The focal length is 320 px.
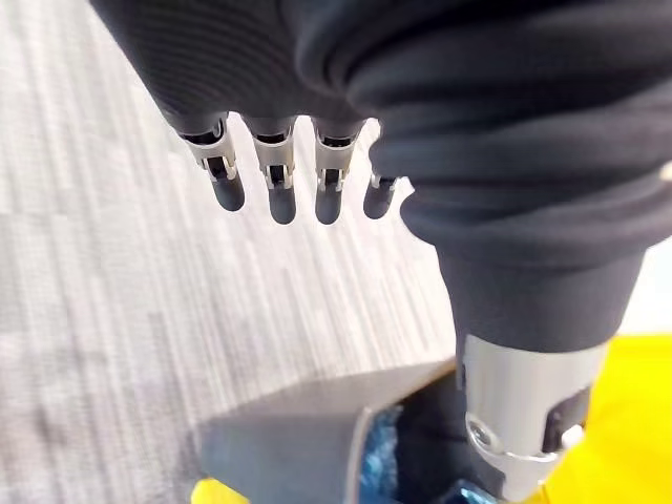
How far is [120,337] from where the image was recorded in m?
0.47

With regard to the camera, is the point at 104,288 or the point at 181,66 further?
the point at 104,288

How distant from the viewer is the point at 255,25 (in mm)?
61

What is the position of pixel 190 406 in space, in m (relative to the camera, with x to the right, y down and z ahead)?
(-0.238, 0.225, 0.500)

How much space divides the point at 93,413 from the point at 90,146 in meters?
0.40

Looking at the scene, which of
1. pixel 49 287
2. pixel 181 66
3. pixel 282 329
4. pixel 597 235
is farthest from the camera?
pixel 282 329

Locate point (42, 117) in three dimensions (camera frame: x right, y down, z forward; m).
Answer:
(-0.456, -0.221, 0.481)

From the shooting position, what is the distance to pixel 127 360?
46.5 cm

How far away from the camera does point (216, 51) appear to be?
6.9 cm

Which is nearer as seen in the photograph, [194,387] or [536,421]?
[536,421]

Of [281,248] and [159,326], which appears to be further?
[281,248]

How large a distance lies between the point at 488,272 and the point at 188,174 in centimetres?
65.5

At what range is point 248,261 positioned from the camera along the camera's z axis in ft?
2.11

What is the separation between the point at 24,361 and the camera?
1.308 ft

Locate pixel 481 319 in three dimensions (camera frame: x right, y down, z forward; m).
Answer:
(0.033, 0.014, 0.077)

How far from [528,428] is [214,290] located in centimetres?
56.4

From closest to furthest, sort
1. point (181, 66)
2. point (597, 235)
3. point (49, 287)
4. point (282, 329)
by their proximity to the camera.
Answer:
point (597, 235)
point (181, 66)
point (49, 287)
point (282, 329)

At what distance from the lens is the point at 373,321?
84.1cm

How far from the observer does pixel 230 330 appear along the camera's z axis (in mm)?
576

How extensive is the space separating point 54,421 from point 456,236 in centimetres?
55.2

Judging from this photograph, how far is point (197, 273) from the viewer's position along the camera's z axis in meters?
0.57

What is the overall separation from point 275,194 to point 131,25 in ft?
0.37

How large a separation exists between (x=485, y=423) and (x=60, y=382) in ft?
1.74
